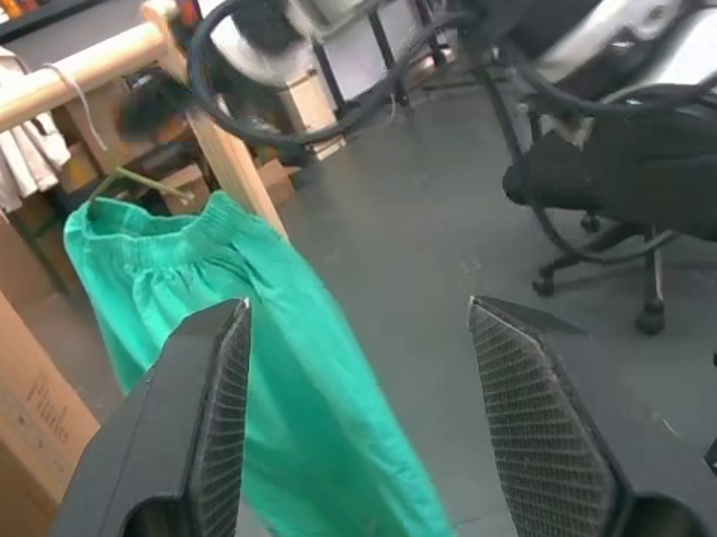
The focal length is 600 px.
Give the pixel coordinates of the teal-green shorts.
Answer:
(281,355)

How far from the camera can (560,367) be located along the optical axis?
0.077m

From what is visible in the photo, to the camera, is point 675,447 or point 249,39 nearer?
point 675,447

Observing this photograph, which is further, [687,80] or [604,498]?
[687,80]

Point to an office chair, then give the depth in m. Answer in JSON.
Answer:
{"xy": [692, 187], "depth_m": 0.243}

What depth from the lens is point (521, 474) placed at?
8.8cm

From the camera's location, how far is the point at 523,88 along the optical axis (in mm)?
244

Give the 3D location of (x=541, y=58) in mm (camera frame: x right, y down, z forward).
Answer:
(71, -83, 237)

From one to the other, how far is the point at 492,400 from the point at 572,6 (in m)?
0.180

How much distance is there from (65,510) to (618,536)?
0.190 feet

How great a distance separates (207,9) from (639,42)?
0.177m

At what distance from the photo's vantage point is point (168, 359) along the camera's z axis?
3.06 inches

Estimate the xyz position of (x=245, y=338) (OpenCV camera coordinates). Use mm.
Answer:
(-19, 12, 99)

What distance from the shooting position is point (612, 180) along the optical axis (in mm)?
267

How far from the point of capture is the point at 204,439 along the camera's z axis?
0.066m

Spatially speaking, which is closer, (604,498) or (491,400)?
(604,498)

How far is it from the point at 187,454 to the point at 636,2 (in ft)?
0.764

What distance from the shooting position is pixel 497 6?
0.228 m

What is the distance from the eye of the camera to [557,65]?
0.238 metres
